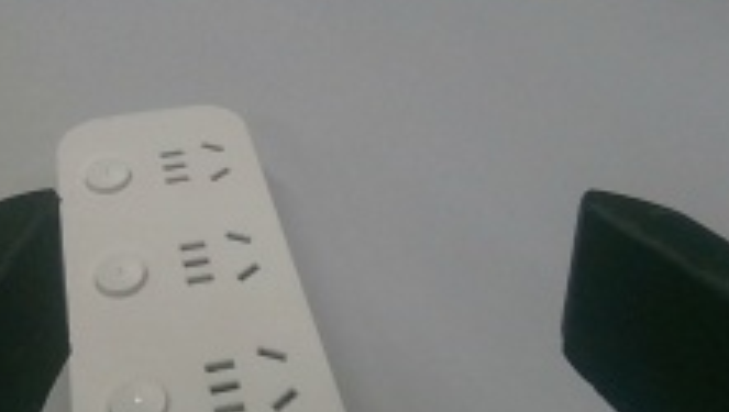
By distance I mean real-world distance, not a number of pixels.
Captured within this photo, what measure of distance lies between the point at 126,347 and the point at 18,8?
0.239 m

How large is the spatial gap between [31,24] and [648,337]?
1.082 ft

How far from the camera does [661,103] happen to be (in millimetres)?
351

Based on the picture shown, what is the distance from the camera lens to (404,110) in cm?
32.3

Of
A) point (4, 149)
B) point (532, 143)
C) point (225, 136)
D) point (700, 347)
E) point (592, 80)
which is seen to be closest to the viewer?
point (700, 347)

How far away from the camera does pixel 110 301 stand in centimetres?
19.5

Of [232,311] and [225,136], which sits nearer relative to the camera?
[232,311]

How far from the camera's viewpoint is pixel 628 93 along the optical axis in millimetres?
353

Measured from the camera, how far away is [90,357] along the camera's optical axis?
0.598 ft

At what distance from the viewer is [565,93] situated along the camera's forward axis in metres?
0.347

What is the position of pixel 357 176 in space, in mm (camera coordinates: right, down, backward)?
(-4, -12, -290)

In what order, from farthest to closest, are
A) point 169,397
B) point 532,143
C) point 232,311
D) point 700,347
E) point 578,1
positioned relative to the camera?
point 578,1
point 532,143
point 232,311
point 169,397
point 700,347

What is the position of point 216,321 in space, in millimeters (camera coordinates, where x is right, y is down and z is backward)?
(-41, 32, -195)

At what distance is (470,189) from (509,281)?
0.149 feet

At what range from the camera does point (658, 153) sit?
0.325 m

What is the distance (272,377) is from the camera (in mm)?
186

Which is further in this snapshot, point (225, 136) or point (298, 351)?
point (225, 136)

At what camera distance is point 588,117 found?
337mm

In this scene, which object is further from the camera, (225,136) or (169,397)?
(225,136)

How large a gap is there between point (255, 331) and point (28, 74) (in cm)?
19.2

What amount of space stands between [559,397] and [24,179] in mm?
204

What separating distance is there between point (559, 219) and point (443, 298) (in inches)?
2.52

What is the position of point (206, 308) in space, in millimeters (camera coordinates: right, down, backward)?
(-44, 29, -197)
